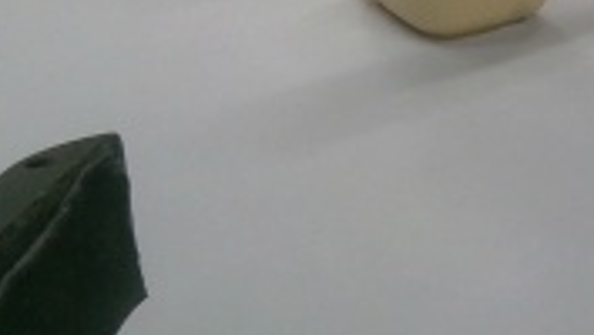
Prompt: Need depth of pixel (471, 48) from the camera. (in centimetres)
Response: 33.3

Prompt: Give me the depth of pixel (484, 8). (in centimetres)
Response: 33.2

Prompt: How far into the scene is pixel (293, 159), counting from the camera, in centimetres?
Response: 26.7

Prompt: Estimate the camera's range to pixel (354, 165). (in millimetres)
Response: 262

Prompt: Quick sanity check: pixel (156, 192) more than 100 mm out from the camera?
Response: yes

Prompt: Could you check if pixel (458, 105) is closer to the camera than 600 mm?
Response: yes

